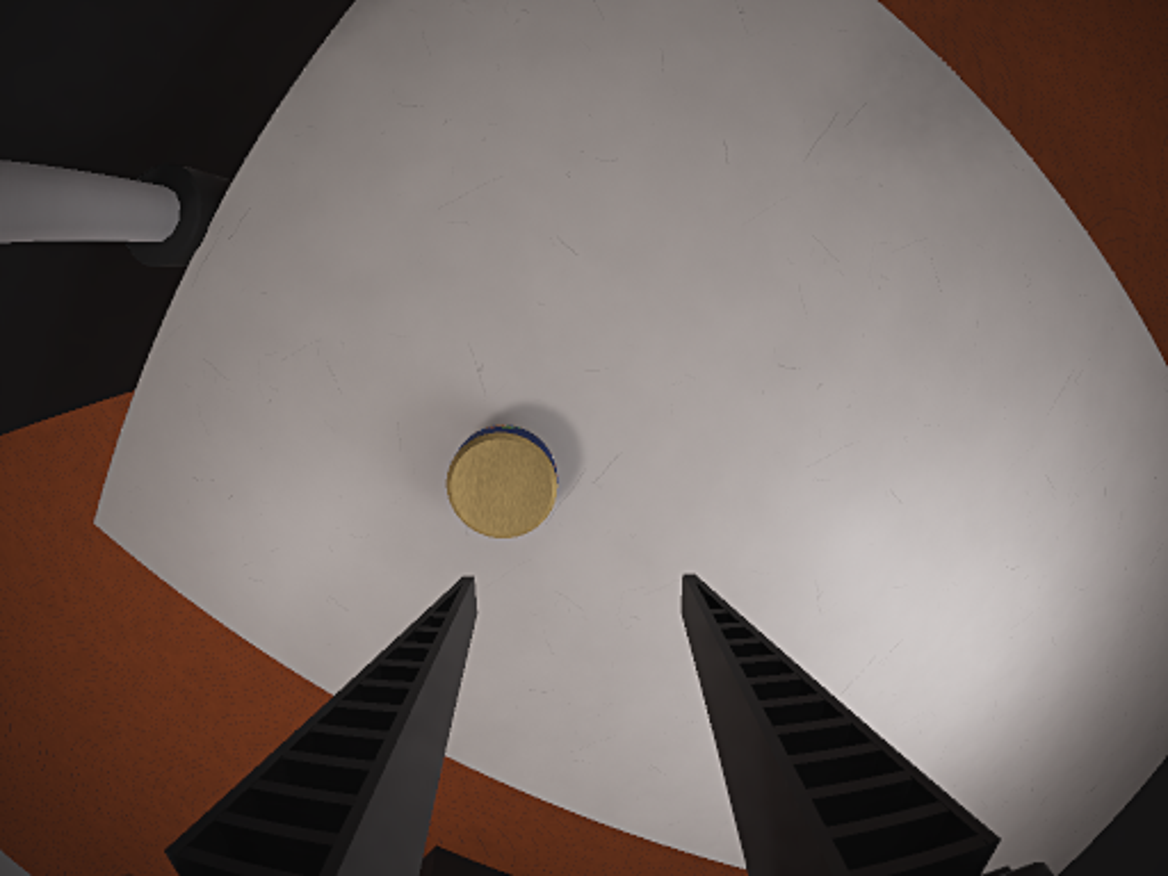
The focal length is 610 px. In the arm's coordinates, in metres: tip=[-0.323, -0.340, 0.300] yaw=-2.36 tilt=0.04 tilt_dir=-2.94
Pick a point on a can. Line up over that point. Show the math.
Can: pixel (503, 482)
Spot straight below the gripper: (561, 396)
Offset right in the picture ≈ -0.046 m
Offset up in the picture ≈ -0.057 m
Picture right, in the arm's axes = (cos(yaw), sin(yaw)) = (cos(-2.36), sin(-2.36)) = (-0.710, -0.704)
Picture up, in the arm's axes = (-sin(yaw), cos(yaw)) = (0.704, -0.710)
Move = offset right × picture right + offset up × picture up = -0.046 × (-0.710, -0.704) + (-0.057) × (0.704, -0.710) = (-0.007, 0.073) m
Goal = tip + move = (-0.323, -0.340) + (-0.007, 0.073) = (-0.330, -0.267) m
Distance to move = √((-0.007)² + 0.073²) = 0.073 m
Lined up already (within 0.02 m)? 0.073 ≥ 0.02, so no
